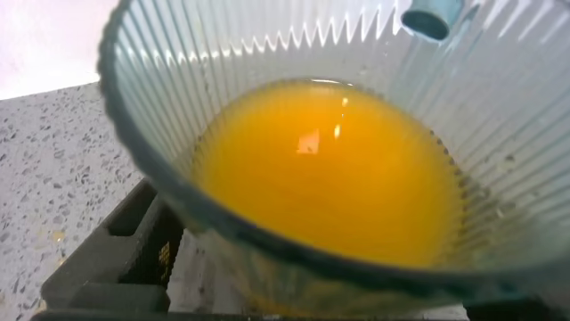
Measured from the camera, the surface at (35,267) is 122 millimeters away.
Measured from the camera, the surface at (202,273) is 125 millimeters away.
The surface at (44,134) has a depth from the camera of 162 millimeters.
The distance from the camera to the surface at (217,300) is 119 millimeters.
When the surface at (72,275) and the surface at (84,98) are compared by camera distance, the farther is the surface at (84,98).
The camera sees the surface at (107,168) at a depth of 152 millimeters.
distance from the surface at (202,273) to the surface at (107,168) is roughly 78 millimeters
